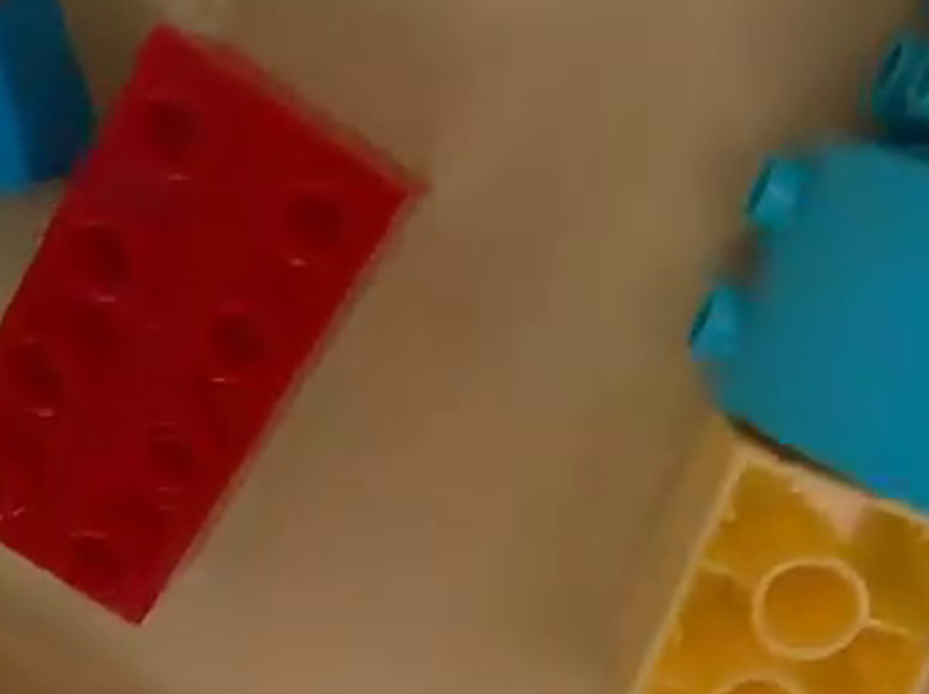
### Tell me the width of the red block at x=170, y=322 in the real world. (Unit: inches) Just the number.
1.3

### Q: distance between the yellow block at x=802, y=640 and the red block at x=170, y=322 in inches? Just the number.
3.3

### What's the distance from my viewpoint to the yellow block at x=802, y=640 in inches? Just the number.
5.1

